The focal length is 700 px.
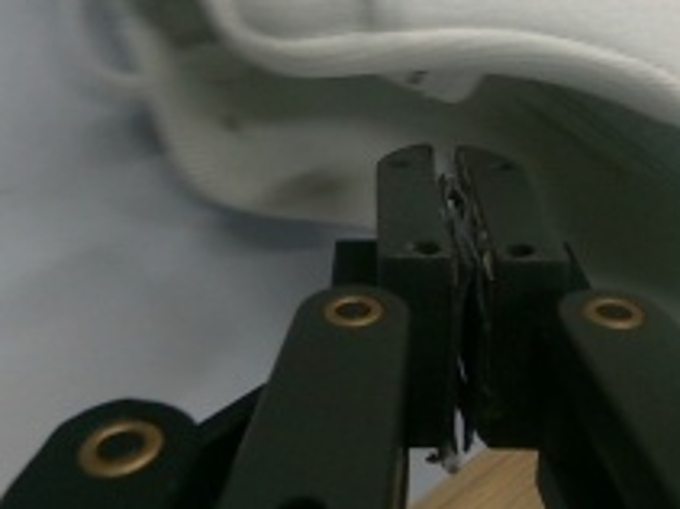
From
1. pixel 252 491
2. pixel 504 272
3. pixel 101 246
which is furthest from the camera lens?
pixel 101 246

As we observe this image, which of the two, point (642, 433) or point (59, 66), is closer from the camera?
point (642, 433)

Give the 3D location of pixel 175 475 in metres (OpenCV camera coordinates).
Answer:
(-0.013, 0.018, 0.060)

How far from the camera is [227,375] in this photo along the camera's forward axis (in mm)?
139

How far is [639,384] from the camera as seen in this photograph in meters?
0.064

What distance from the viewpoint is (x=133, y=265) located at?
0.144m

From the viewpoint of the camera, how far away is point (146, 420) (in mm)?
66

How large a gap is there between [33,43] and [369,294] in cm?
11.8

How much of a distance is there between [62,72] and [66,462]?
11.8cm

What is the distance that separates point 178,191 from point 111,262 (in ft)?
0.071

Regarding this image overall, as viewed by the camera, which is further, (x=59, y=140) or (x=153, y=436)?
(x=59, y=140)

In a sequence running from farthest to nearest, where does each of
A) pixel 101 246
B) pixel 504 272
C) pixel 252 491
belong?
pixel 101 246 > pixel 504 272 > pixel 252 491

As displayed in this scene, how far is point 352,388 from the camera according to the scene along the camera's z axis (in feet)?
0.218

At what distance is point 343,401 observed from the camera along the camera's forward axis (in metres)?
0.065

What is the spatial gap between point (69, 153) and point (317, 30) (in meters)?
0.077

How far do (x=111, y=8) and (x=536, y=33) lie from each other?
4.53 inches

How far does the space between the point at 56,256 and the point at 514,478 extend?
108 millimetres

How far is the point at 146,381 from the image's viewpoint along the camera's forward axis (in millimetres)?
134

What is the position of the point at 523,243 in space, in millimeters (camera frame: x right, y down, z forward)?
(23, -1, 87)

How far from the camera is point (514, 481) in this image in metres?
0.158

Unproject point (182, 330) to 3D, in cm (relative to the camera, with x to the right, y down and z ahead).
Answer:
(-3.0, 1.5, 14.0)

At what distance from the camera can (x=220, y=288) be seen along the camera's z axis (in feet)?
0.481

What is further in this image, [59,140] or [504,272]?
[59,140]
